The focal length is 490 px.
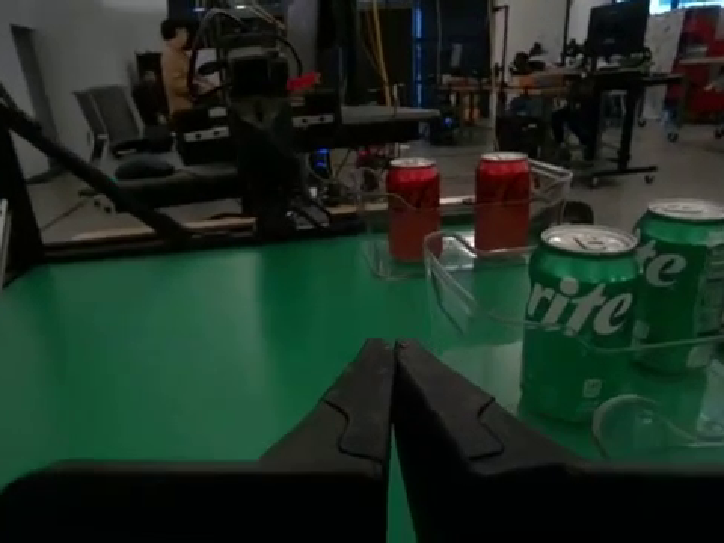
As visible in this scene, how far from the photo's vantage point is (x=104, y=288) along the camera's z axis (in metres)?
0.606

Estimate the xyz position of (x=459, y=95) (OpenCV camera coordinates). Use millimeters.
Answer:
(980, -1781, 4985)

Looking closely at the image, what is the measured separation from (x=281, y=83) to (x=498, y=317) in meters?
0.351

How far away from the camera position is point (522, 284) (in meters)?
0.561

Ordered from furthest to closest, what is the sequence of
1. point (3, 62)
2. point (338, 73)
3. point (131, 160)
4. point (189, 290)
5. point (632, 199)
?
point (3, 62)
point (632, 199)
point (338, 73)
point (131, 160)
point (189, 290)

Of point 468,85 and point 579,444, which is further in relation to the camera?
point 468,85

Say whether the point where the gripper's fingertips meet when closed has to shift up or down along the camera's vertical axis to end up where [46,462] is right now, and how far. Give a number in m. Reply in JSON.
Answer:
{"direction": "down", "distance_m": 0.113}

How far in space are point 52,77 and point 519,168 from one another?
5510mm

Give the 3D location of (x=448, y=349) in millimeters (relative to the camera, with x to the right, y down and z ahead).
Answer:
(77, 69, 438)

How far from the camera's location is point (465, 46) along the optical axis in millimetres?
4971

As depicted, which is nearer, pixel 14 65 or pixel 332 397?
pixel 332 397

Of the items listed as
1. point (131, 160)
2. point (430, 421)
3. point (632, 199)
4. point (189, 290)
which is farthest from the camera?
point (632, 199)

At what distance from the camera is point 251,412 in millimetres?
366

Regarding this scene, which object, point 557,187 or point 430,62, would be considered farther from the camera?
point 430,62

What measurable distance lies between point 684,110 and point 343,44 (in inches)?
184.76

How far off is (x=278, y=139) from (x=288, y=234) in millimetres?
241

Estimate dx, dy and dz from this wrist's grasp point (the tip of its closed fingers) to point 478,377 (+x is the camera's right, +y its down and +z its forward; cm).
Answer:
(8.8, 6.6, 28.3)

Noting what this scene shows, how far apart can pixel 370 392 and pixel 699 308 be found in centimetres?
37.4

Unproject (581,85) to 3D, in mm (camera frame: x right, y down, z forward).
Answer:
(1631, -1388, 3694)

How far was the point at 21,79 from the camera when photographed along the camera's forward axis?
176.15 inches

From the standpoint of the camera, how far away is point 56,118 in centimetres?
482.0

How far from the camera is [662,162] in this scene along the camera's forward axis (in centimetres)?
424.7

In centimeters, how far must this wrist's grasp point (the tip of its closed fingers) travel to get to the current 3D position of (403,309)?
40.6

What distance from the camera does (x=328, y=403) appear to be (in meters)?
0.072

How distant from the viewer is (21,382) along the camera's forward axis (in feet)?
1.359

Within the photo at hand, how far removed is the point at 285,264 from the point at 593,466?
2.079 ft

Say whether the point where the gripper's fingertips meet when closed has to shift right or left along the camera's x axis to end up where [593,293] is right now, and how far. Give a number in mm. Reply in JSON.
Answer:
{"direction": "right", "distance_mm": 136}
